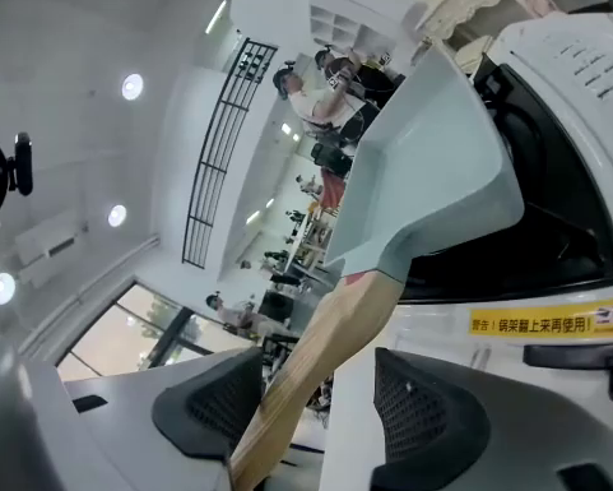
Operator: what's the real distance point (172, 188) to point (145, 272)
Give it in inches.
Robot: They're about 91.0 inches apart.
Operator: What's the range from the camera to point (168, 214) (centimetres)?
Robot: Roughly 456.7 centimetres.
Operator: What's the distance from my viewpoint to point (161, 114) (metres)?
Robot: The depth is 3.413 metres.
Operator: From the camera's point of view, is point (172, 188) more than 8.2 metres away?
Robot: No.
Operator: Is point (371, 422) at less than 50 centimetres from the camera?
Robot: Yes.
